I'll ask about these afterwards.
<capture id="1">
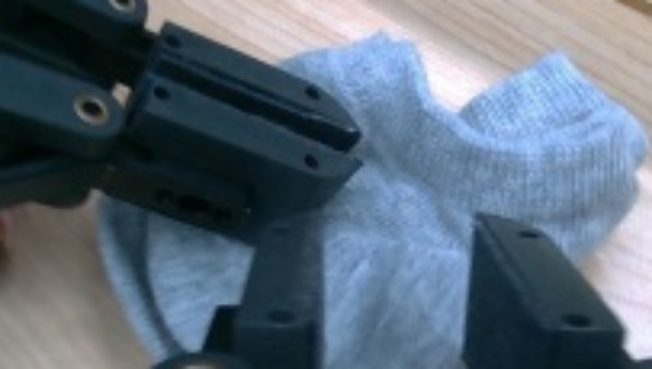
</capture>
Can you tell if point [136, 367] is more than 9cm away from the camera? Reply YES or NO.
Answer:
YES.
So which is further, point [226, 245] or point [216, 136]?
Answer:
Point [226, 245].
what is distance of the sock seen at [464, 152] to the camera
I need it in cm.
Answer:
About 11.3cm.
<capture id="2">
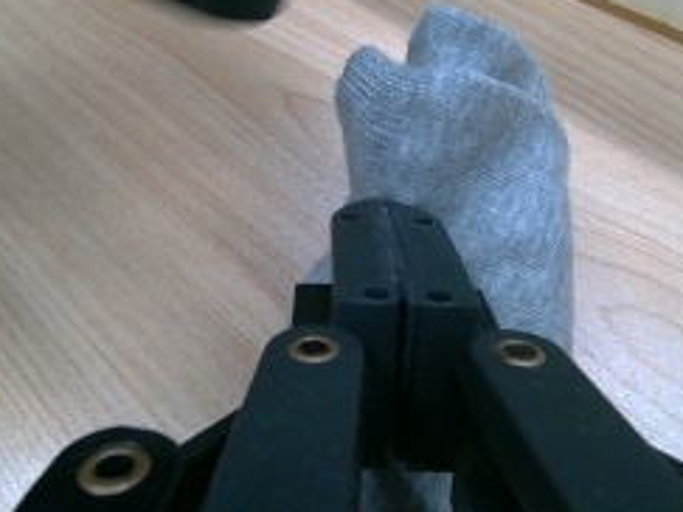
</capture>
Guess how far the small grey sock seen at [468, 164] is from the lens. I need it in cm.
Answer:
About 9.5cm.
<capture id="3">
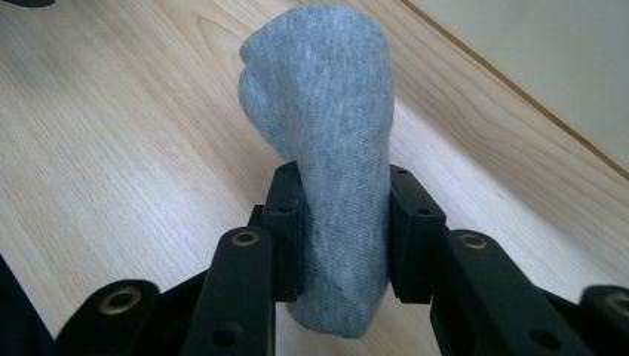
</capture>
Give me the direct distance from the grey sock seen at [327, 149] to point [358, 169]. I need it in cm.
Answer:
About 0.9cm.
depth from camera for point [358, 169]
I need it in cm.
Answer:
About 7.8cm.
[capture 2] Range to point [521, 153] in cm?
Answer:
About 9.7cm.
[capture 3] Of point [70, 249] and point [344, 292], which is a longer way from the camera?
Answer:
Point [70, 249].
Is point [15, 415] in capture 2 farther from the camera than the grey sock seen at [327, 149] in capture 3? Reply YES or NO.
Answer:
YES.
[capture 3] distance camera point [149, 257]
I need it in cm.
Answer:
About 13.8cm.
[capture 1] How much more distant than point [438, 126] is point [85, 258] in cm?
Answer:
About 3.8cm.
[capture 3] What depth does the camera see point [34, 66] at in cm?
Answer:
About 16.6cm.
